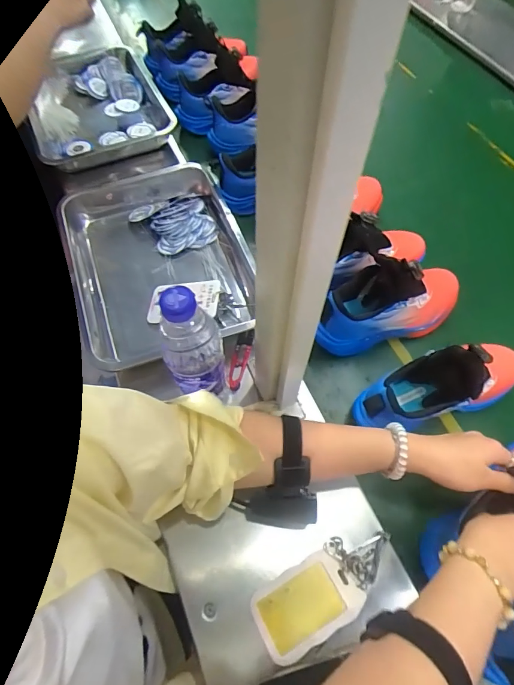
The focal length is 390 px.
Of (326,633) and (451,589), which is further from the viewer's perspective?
(326,633)

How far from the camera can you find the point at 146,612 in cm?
46.2

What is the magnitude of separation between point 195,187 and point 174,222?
8.4 centimetres

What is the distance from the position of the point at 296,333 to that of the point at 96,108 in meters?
0.804

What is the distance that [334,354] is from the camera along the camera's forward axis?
1.923ft

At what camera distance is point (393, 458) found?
1.272 feet

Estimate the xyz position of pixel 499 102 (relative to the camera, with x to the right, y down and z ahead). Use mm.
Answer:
(590, -584, 952)

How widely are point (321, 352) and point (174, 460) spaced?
1.015 feet

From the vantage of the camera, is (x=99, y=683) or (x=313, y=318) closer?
(x=99, y=683)

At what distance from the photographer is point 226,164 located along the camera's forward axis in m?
0.645

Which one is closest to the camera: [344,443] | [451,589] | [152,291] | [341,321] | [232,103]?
[451,589]

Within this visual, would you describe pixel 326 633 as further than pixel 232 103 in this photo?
No

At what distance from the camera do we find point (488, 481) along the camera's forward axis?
387mm

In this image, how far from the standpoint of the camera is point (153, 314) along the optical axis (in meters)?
0.586

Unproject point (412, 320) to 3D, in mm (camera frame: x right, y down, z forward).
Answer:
(225, -33, 567)

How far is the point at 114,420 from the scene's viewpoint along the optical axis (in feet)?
1.053

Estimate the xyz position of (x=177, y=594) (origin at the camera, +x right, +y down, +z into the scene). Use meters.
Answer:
(-0.090, 0.283, 0.439)

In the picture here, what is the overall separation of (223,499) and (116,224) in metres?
0.527

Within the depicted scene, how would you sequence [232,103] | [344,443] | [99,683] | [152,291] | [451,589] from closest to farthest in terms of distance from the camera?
[99,683] < [451,589] < [344,443] < [152,291] < [232,103]

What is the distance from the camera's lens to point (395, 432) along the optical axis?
0.400m

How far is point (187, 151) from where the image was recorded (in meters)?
0.871

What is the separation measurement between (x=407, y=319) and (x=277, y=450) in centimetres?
29.8

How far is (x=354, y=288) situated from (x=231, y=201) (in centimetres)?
29.3
